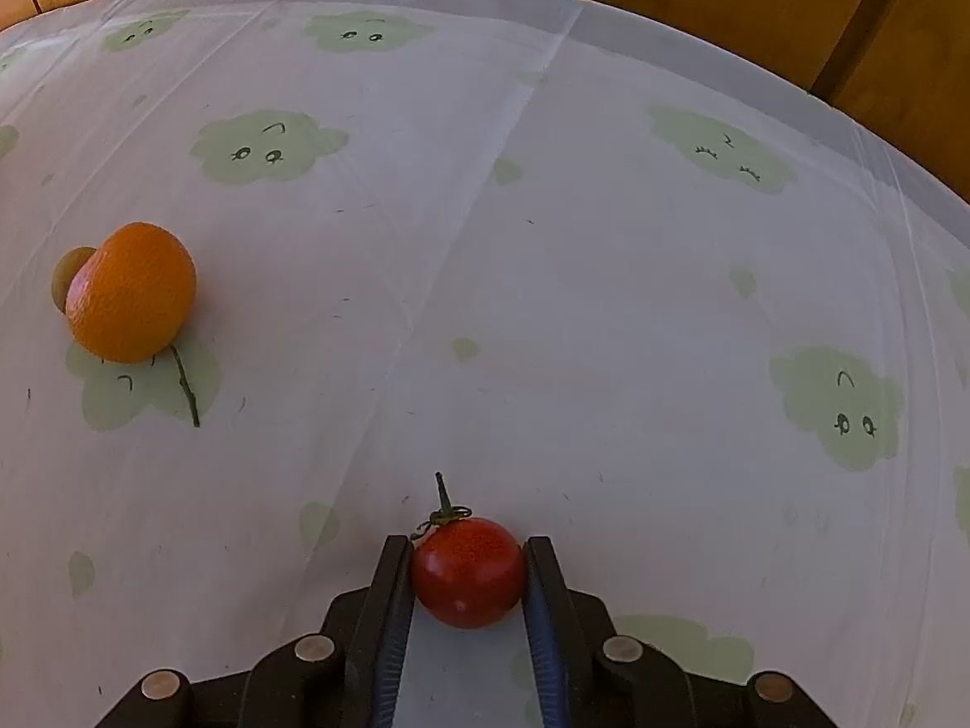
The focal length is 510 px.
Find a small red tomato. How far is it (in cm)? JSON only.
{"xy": [470, 561], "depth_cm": 10.2}
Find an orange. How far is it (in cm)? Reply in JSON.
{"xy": [128, 301], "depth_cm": 11.0}
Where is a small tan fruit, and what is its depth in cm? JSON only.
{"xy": [77, 256], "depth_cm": 12.6}
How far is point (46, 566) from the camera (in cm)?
11.0
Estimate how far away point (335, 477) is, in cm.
12.7
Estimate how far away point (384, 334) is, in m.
0.141
